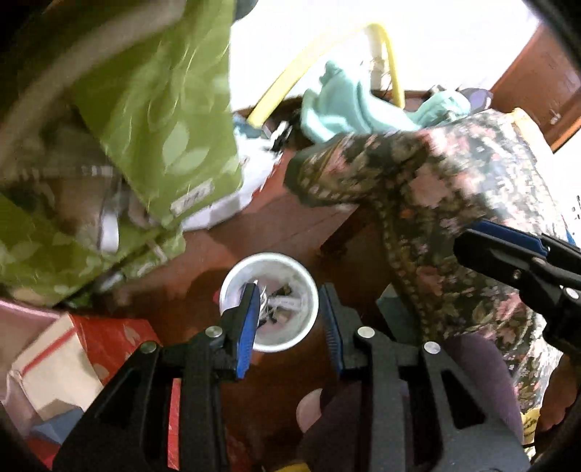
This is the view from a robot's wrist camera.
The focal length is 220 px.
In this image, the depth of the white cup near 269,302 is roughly 53.8 centimetres.
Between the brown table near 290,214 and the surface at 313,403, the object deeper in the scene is the brown table near 290,214.
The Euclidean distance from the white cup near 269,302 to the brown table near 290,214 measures 27.7 centimetres.
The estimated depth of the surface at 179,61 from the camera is 10.5 centimetres.
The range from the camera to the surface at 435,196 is 23.9 centimetres.
